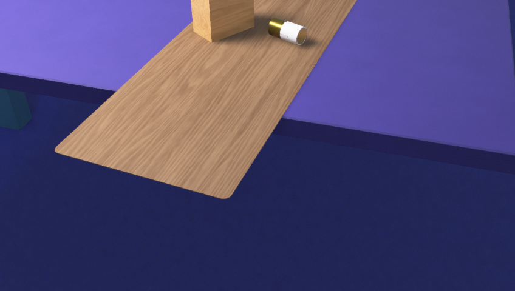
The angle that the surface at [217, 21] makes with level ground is 90 degrees.
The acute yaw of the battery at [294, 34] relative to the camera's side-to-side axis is 39 degrees.
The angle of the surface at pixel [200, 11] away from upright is 0 degrees.
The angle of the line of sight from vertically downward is 52 degrees.
